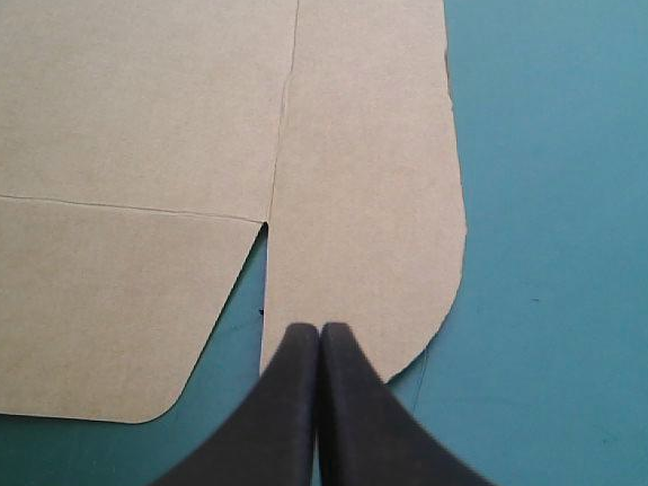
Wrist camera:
**Question:** What is the depth value of the point at <615, 127>? Roughly is fine.
**Answer:** 314 mm

**Question:** What is the depth value of the point at <268, 412>? Roughly is fine.
**Answer:** 84 mm

**Question:** What is the depth value of the point at <353, 42>? Roughly is fine.
**Answer:** 321 mm

**Question:** What is the depth value of the point at <372, 164>? Roughly is fine.
**Answer:** 280 mm

**Question:** What is the depth value of the point at <402, 411>? Roughly is fine.
**Answer:** 86 mm

**Question:** What is the depth value of the point at <472, 34>? Roughly is fine.
**Answer:** 339 mm

**Question:** Give me the depth of the point at <277, 43>. Roughly is fine.
**Answer:** 318 mm

**Question:** Find the distance between the point at <402, 411> and the point at <615, 127>. Roughly is fine.
**Answer:** 288 mm

